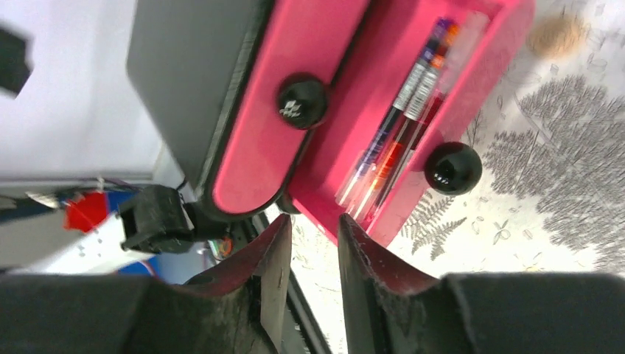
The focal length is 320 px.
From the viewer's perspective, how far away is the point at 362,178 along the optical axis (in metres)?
0.23

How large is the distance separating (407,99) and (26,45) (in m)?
0.21

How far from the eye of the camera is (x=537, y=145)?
0.22 m

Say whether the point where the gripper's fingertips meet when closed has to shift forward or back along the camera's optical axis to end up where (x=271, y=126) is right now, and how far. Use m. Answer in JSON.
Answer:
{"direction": "forward", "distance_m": 0.034}

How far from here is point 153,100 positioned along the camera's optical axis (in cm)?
24.2

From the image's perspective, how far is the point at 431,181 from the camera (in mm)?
180

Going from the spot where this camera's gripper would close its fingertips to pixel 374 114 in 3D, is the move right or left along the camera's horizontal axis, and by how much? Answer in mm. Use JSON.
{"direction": "right", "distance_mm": 43}

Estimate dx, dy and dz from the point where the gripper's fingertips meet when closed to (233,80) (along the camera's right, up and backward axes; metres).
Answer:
(-0.040, 0.068, -0.010)

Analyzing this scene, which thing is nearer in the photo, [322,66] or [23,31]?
[322,66]

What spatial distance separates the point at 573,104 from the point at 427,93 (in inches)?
4.03

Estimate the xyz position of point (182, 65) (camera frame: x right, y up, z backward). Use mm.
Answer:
(-84, 73, -200)

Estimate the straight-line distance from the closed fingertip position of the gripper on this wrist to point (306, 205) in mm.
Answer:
95

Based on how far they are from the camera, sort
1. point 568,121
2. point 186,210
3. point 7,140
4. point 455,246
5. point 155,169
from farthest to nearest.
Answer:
point 155,169 → point 7,140 → point 186,210 → point 455,246 → point 568,121

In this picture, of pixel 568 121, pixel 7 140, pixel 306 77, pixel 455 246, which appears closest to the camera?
pixel 306 77

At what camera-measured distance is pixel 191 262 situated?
61.4 cm

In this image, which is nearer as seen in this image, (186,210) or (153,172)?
(186,210)

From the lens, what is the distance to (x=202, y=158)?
0.600 ft

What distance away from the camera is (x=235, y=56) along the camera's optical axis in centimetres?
15.6

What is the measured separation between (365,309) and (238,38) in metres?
0.14

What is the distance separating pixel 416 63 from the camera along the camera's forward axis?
0.651ft

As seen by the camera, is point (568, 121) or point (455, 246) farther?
point (455, 246)

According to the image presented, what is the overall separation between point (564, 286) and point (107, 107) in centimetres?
72.7

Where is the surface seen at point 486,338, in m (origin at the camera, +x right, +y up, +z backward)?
(0.016, -0.015, -0.030)

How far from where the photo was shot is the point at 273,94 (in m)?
0.17

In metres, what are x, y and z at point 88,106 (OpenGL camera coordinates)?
(-0.422, 0.138, -0.586)

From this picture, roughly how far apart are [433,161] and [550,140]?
106 millimetres

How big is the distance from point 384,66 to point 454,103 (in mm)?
80
